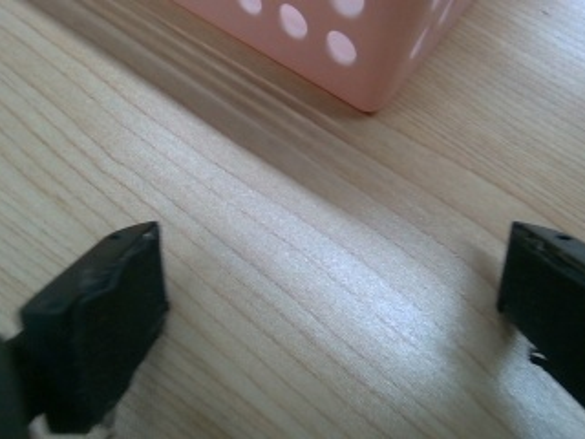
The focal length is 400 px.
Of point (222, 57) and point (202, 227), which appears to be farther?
point (222, 57)

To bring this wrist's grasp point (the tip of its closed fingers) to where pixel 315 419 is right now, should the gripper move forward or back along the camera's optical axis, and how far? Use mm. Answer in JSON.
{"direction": "back", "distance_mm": 20}

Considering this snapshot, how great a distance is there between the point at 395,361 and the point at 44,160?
0.370 ft

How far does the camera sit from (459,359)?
3.77 inches

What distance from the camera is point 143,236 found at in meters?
0.081

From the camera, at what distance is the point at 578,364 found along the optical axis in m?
0.067

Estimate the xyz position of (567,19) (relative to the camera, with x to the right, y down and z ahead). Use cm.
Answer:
(9.4, -6.8, 13.3)

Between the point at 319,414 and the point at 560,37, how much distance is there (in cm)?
14.0

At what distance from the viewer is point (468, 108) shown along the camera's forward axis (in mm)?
121

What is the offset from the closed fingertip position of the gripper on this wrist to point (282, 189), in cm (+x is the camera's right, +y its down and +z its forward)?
(-1.3, -1.5, 0.0)

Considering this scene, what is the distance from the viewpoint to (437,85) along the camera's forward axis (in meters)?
0.124

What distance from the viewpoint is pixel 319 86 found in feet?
0.408

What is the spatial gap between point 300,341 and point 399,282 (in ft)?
0.097

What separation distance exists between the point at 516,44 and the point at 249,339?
0.126 m

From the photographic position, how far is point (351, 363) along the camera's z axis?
0.315ft

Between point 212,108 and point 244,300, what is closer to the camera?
point 244,300

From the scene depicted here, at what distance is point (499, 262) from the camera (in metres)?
0.104

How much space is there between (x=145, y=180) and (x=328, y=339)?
0.067 m

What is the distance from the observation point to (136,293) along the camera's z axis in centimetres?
7.5

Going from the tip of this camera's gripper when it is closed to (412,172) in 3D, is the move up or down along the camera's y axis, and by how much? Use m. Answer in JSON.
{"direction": "up", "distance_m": 0.020}

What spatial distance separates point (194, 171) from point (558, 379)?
0.099 m

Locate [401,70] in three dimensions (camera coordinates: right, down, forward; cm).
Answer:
(2.9, -4.0, 10.5)

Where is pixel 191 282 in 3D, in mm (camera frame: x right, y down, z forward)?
(-26, 16, 104)

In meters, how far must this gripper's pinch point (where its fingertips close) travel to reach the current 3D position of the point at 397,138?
0.038
